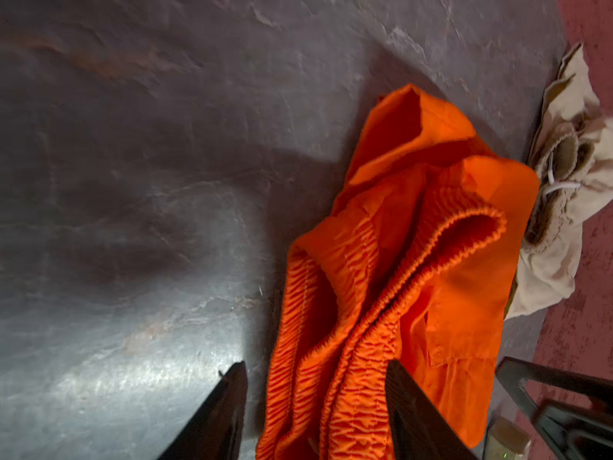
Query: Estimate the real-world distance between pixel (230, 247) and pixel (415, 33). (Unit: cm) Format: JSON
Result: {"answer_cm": 17.8}
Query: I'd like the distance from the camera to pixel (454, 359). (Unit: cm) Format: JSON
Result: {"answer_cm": 23.9}
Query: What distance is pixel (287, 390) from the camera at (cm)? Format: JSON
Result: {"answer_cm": 13.9}
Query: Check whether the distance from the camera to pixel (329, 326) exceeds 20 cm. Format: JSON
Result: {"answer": false}
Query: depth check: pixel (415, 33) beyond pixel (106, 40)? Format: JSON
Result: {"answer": true}
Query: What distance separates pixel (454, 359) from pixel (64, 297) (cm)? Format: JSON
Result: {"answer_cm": 28.3}
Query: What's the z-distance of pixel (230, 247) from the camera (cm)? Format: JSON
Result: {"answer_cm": 13.0}
